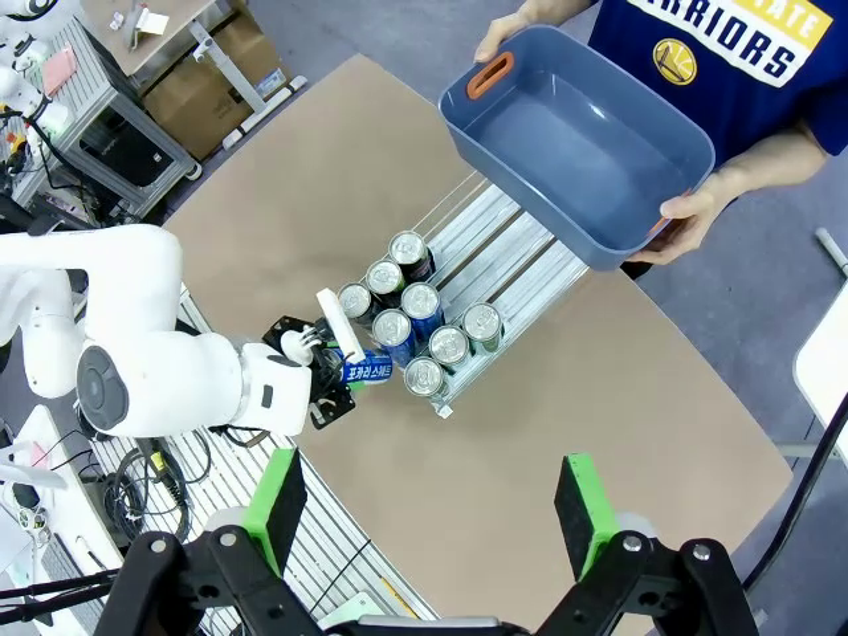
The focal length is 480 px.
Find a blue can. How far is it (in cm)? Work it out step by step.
Pixel: (419, 301)
Opposite edges: (411, 317), (441, 303)
Size in pixels = sqrt((441 - 411)**2 + (317 - 303)**2) = 33 px
Real size ~ 4.4 cm
Depth = focal length * real size / size in pixels = 480 * 4.4 / 33 = 64.0 cm
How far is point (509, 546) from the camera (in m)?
0.686
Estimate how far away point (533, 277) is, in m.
0.754
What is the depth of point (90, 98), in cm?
128.9
